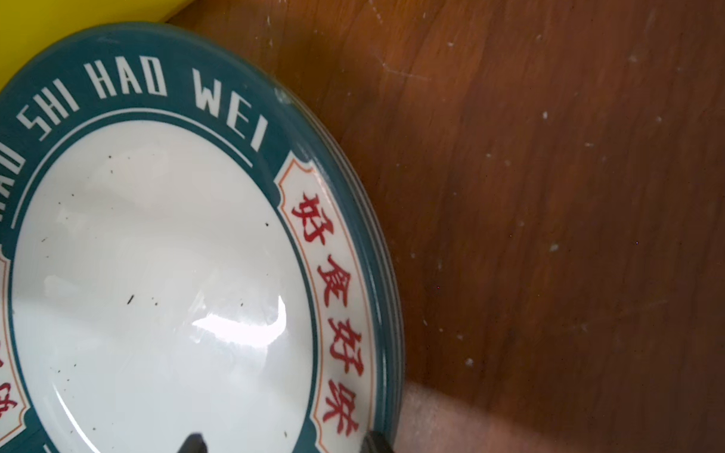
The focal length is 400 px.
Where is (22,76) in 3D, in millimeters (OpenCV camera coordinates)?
(-125, -52, 127)

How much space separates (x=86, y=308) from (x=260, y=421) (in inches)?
3.45

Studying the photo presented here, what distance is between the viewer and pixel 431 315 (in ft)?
0.463

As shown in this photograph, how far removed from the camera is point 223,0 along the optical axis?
150 millimetres

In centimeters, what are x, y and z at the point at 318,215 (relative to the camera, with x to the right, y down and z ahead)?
(-1.4, -0.3, 11.4)

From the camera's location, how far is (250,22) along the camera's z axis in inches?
5.83

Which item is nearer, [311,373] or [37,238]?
[311,373]

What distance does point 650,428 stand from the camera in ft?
0.428

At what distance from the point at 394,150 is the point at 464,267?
0.043 m

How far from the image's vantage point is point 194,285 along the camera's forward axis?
0.139 m

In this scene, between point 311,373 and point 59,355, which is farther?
point 59,355

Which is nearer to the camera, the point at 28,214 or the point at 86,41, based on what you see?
the point at 86,41

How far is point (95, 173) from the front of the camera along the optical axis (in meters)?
0.141

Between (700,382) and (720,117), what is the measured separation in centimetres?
6.6

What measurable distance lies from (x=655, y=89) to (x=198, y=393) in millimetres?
169

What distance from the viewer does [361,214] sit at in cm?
10.8

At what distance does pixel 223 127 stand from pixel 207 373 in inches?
3.33

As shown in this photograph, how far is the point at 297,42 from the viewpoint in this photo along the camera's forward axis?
0.145m

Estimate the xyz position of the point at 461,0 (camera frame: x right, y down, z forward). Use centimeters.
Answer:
(2.9, -6.6, 13.4)

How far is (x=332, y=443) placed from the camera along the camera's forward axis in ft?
0.397

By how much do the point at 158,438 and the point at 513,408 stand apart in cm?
13.0
